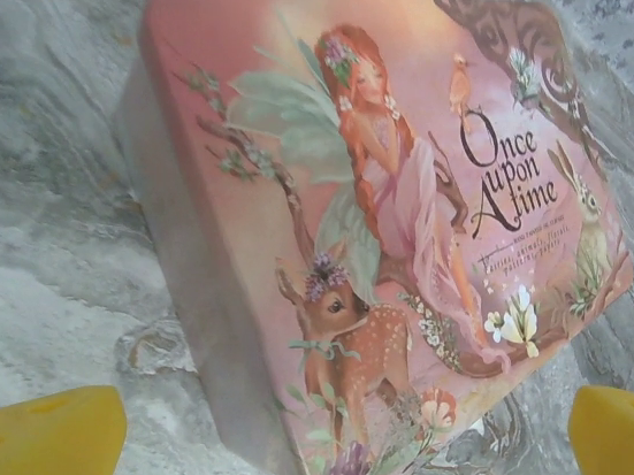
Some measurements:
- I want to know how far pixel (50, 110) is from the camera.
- about 0.189 metres
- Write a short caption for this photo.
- A pink illustrated fairy-tale box rests on a grey marbled surface.
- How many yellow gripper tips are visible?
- Two
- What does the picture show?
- It shows a pink box decorated with a fairy, a fawn, a rabbit and a bird, lying on a grey marbled surface with two yellow gripper tips at the lower edges.
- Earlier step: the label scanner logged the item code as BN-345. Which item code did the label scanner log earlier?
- BN-345
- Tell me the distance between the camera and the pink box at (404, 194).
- about 0.175 metres
